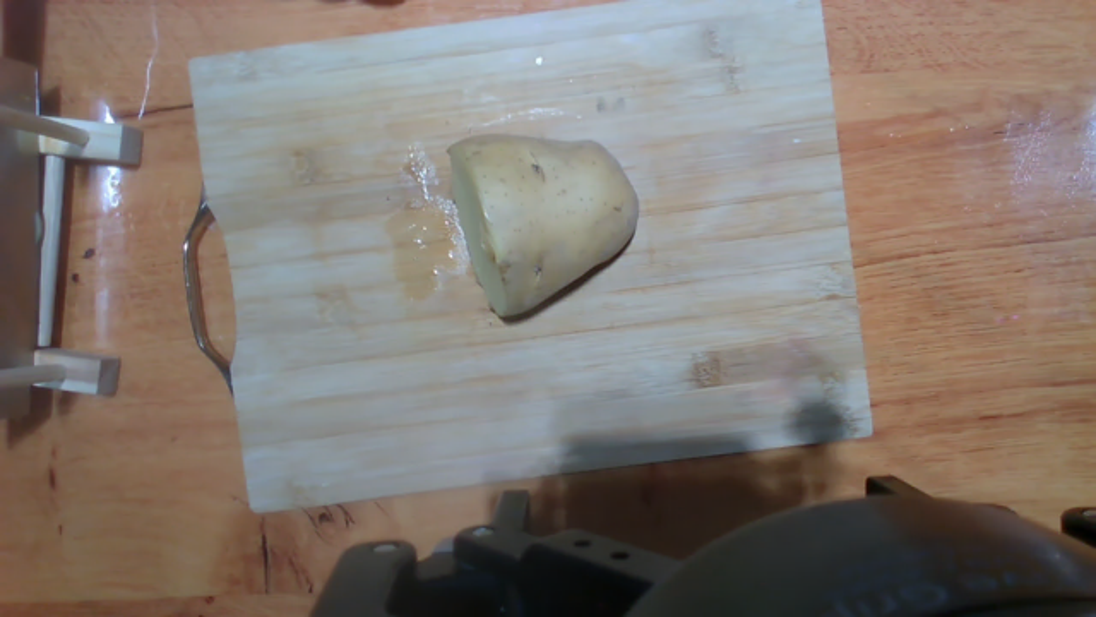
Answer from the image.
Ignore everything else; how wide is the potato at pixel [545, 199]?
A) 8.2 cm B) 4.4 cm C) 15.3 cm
A
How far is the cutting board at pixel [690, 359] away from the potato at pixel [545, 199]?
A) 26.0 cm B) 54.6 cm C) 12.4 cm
C
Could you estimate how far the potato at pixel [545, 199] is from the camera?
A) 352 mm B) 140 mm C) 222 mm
A
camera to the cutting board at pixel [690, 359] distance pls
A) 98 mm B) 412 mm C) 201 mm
B
